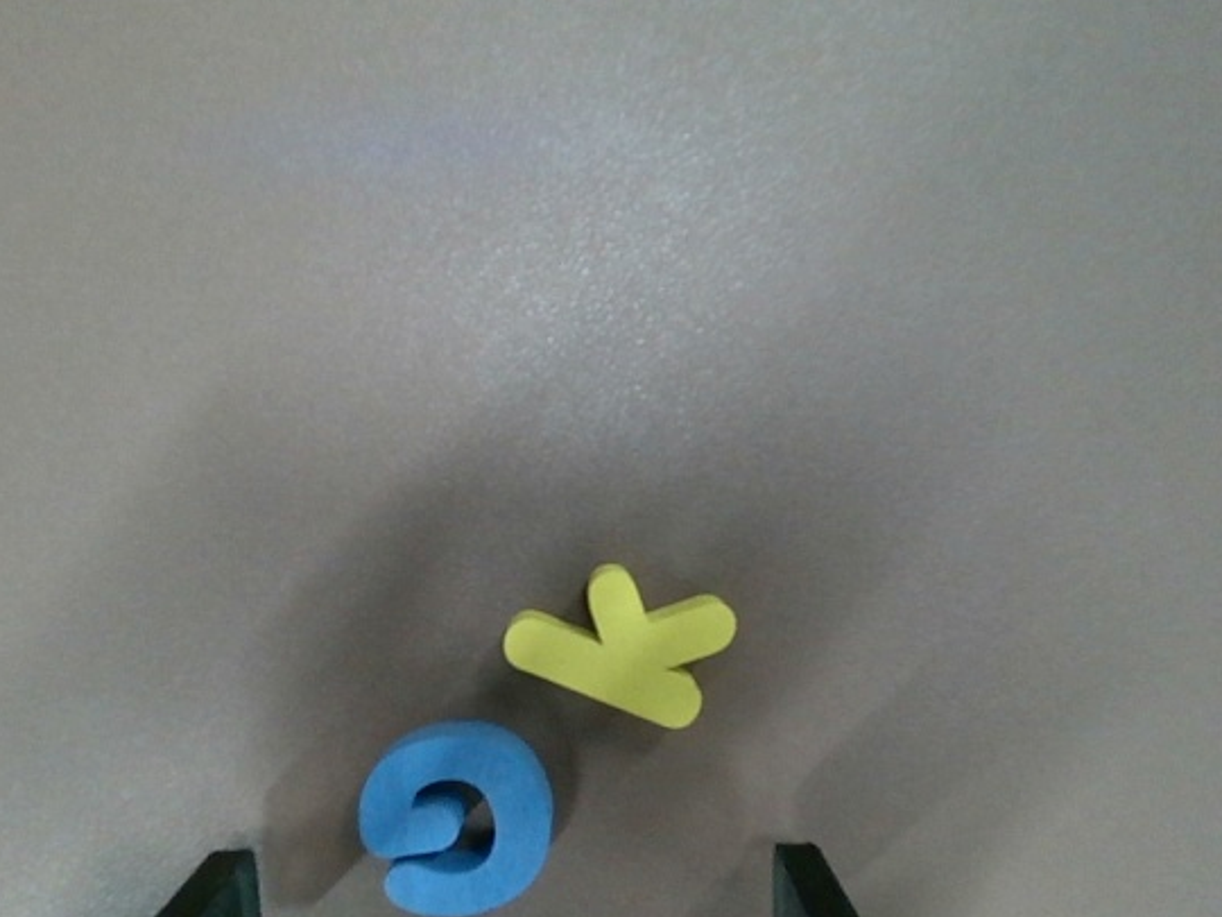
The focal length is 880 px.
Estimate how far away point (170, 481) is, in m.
0.14
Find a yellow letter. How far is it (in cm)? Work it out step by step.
Location: (625, 641)
Edges: (593, 700), (637, 589)
Size in pixels = sqrt((637 - 593)^2 + (700 - 589)^2) = 119 px
Physical size ≈ 1.9 cm
Distance from the camera = focal length * physical size / size in pixels = 880 * 1.9 / 119 = 14.1 cm
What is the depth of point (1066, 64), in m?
0.14
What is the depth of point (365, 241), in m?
0.14
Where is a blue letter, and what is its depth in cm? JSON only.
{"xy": [453, 818], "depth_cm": 14.3}
